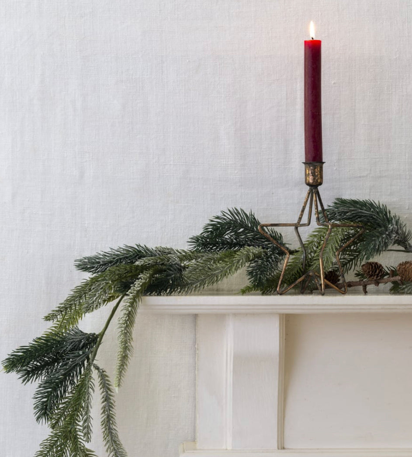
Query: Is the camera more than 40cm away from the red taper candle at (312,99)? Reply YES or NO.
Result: YES.
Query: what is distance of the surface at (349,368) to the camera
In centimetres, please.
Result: Roughly 100.9cm.
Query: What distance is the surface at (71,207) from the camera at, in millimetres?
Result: Roughly 1034mm.
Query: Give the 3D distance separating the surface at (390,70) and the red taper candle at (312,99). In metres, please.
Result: Roughly 0.208m.
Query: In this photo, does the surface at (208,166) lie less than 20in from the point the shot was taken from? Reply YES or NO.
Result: NO.
